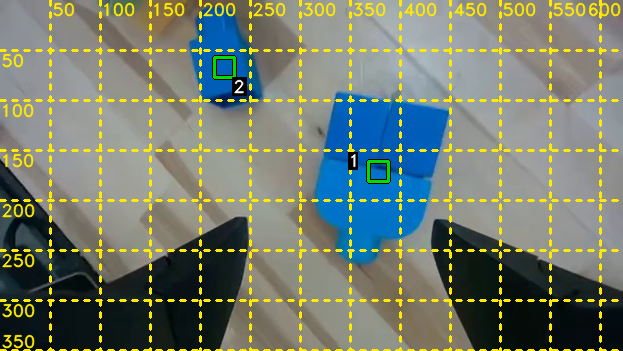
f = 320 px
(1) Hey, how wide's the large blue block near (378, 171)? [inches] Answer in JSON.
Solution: {"answer_in": 2.3}
